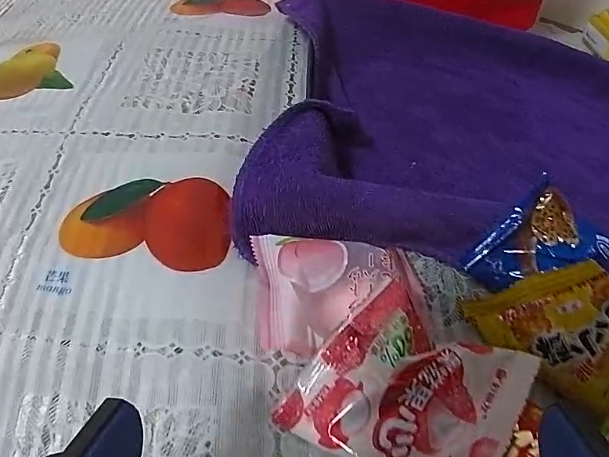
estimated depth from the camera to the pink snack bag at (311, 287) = 17.5 cm.
